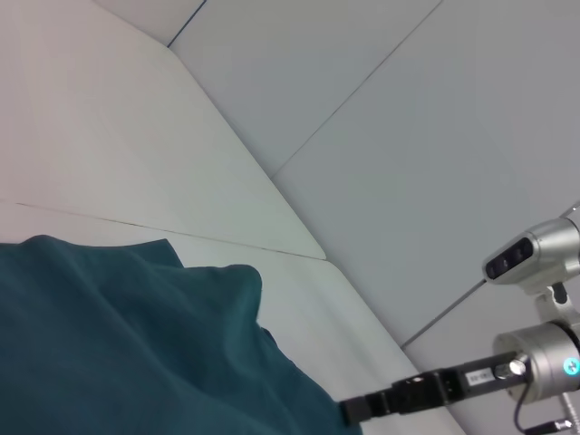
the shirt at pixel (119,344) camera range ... 39cm
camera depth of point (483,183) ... 83cm
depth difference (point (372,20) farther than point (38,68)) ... 32cm
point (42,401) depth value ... 31cm
